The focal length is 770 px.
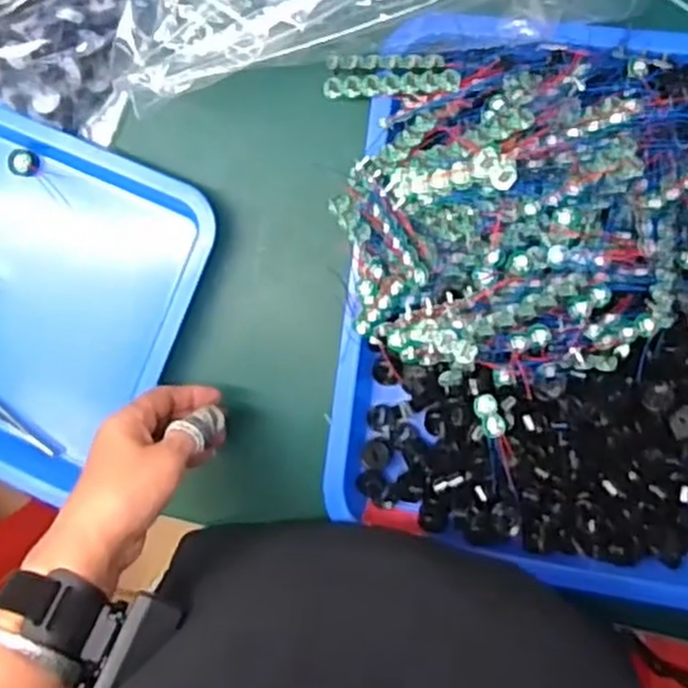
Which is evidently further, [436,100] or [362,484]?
[362,484]

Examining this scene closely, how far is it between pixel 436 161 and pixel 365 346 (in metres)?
0.14

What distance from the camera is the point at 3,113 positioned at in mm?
587

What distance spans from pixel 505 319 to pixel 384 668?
22.6 cm

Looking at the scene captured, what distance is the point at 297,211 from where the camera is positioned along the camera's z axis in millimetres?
584

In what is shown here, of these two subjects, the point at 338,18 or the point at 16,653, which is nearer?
the point at 16,653

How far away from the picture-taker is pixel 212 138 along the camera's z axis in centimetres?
58.0

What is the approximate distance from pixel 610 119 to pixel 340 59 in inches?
7.37

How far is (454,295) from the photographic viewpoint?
49.0cm

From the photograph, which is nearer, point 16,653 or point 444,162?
point 16,653

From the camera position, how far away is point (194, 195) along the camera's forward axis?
55.7cm

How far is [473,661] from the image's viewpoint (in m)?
0.34

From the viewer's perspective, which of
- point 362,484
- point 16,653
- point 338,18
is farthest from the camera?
point 362,484

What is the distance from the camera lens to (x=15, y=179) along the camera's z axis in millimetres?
604

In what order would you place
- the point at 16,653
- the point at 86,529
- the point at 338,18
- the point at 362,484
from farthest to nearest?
1. the point at 362,484
2. the point at 338,18
3. the point at 86,529
4. the point at 16,653

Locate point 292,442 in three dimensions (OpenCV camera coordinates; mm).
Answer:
(-39, 75, 609)

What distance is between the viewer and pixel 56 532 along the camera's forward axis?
1.478 ft

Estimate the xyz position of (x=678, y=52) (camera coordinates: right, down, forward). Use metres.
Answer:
(0.224, -0.195, 0.492)

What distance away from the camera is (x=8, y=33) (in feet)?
1.75

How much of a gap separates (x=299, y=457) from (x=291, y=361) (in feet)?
0.24

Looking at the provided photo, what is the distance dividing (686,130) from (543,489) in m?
0.25

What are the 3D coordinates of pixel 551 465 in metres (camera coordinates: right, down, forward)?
(0.140, 0.080, 0.528)

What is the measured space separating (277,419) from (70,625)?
0.23 metres
